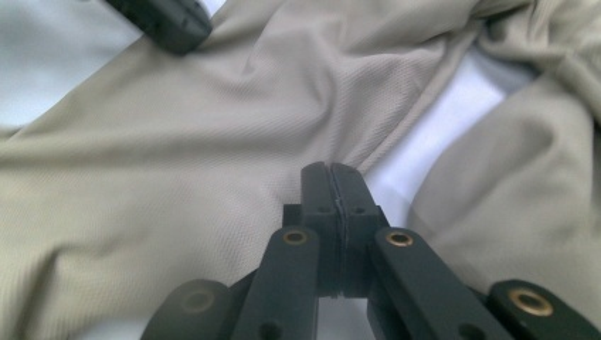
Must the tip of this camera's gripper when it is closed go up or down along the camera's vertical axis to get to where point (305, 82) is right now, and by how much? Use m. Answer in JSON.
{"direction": "up", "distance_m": 0.045}

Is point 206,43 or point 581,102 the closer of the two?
point 581,102

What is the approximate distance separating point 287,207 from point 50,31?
0.575ft

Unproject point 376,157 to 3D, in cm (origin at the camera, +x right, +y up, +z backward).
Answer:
(2.7, 0.4, -11.0)

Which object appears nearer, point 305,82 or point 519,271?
point 519,271

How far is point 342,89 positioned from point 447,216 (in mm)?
60

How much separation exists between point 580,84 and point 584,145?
3.3cm

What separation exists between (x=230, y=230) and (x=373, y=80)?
0.081 metres

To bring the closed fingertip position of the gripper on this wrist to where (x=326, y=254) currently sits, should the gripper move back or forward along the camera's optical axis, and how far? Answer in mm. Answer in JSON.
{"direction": "back", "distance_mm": 35}

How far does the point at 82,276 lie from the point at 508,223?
0.129 meters

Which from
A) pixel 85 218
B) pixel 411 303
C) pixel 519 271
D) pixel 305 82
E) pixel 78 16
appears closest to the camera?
pixel 411 303

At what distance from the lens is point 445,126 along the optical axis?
4.67 inches

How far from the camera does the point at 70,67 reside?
16.0 cm

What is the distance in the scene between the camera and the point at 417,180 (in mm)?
105

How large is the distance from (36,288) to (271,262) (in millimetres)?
84

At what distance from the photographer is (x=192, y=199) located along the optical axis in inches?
4.28

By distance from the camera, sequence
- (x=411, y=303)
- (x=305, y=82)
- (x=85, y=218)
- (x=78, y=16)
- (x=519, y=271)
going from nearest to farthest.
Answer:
(x=411, y=303) < (x=519, y=271) < (x=85, y=218) < (x=305, y=82) < (x=78, y=16)

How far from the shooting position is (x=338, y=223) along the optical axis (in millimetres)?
79

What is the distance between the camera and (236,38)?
161 millimetres

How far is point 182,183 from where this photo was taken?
115 mm

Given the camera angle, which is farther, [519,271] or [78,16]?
[78,16]

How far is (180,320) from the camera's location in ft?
0.168

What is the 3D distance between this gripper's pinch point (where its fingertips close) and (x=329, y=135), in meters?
0.020

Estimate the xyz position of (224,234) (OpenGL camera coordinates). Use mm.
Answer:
(-24, -21, -97)

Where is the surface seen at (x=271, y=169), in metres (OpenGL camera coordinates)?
(-0.011, 0.000, -0.116)

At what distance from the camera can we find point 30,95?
15.0cm

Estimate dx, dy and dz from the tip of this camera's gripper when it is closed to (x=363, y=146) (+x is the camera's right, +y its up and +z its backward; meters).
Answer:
(0.014, 0.015, 0.000)
